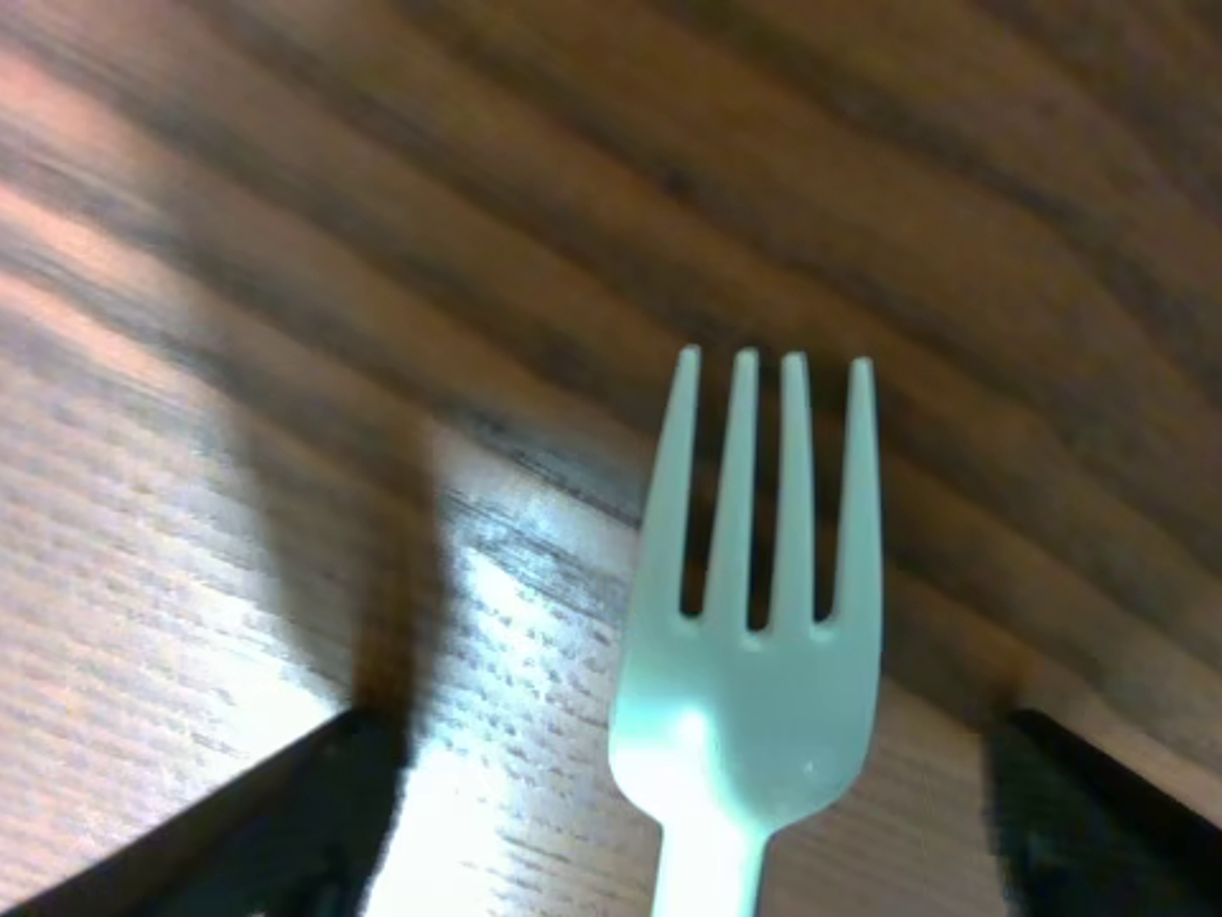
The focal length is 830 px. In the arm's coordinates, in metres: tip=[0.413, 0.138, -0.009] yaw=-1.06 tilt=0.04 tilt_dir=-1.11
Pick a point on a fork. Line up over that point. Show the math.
Fork: at (747, 650)
Going straight down, the gripper lands at: (674, 753)
Gap right in the picture ≈ 0.007 m
Gap up in the picture ≈ 0.023 m
Picture right, in the arm's axes = (cos(yaw), sin(yaw)) = (cos(-1.06), sin(-1.06)) = (0.489, -0.872)
Picture up, in the arm's axes = (-sin(yaw), cos(yaw)) = (0.872, 0.489)
Move = gap right · picture right + gap up · picture up = 0.007 · (0.489, -0.872) + 0.023 · (0.872, 0.489) = (0.023, 0.005) m
New position = tip + move = (0.413, 0.138) + (0.023, 0.005) = (0.436, 0.143) m
Length of the move = √(0.023² + 0.005²) = 0.024 m
Lined up to begin with (within 0.02 m)? 0.024 ≥ 0.02, so no
